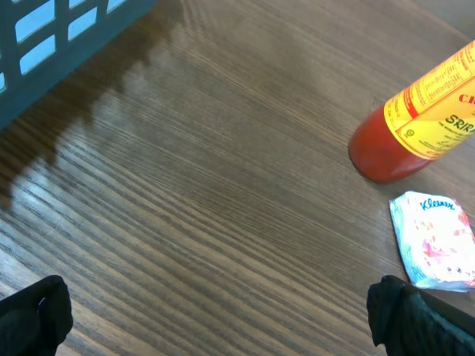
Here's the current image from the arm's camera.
Not the pixel distance, the real one: how far is the bottle near <473, 87> from the packet near <442, 257>? A rough figure will do.
About 121mm.
Which is farther away in this picture, the bottle near <473, 87> or the packet near <442, 257>?
The packet.
Not the length, the width: how wide is the packet near <442, 257>? A rough figure will do.
About 58mm.
